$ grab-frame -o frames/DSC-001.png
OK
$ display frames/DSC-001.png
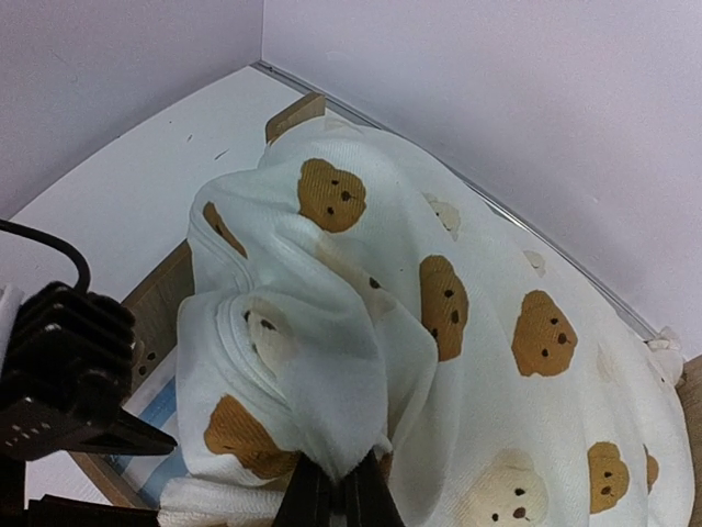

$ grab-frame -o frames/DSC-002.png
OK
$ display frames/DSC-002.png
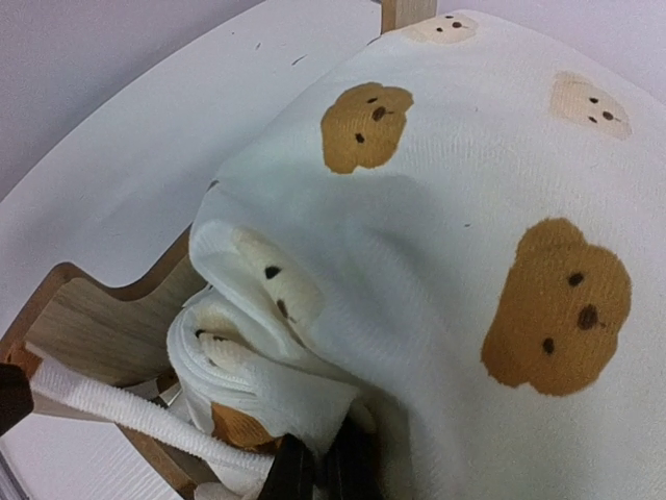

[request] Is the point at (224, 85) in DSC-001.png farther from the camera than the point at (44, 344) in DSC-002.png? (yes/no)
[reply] Yes
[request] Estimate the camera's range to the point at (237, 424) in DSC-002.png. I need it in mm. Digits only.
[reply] 91
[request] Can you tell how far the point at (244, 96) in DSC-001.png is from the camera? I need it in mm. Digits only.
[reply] 556
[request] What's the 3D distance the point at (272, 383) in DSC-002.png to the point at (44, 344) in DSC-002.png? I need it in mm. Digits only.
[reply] 109
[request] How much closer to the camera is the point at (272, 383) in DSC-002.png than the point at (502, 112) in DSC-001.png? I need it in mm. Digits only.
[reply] 360
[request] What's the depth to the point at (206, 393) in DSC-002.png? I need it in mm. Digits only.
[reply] 95
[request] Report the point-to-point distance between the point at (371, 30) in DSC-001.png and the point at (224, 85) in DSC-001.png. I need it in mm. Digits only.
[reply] 261
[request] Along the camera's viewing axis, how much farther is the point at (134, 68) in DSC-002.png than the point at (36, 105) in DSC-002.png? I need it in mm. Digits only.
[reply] 83
